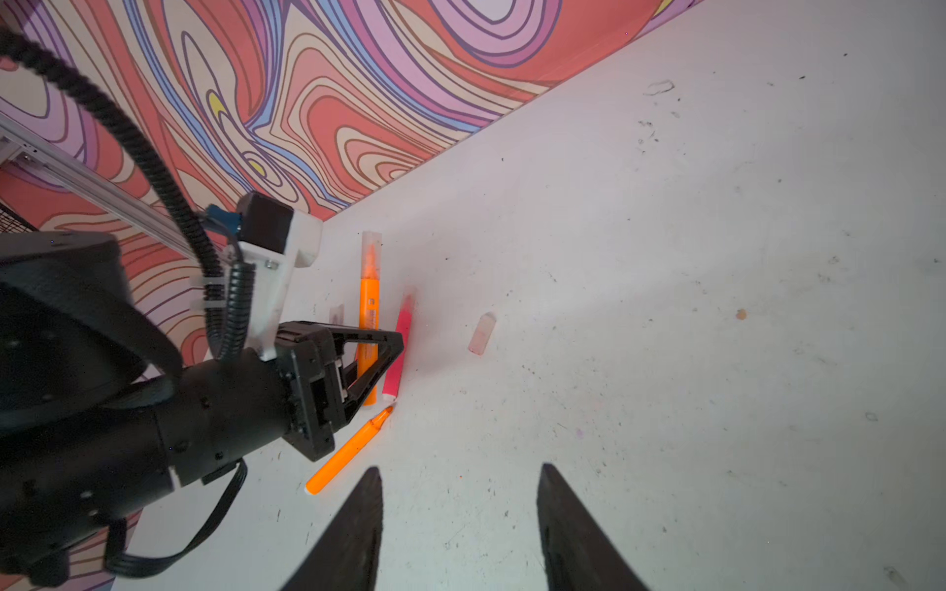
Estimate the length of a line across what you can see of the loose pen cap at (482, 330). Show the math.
Actual size ≈ 4.3 cm
Endpoints: (474, 353), (490, 312)
Apparent size = √((490 - 474)² + (353 - 312)²) = 44 px
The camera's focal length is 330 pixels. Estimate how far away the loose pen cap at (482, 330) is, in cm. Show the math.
Distance = focal length · actual size / apparent size = 330 · 4.3 / 44 = 32.2 cm
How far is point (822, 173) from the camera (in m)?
0.251
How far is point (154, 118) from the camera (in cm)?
54.5
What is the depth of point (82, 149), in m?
0.578
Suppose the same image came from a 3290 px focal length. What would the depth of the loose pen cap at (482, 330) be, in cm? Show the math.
Distance = focal length · actual size / apparent size = 3290 · 4.3 / 44 = 321.5 cm
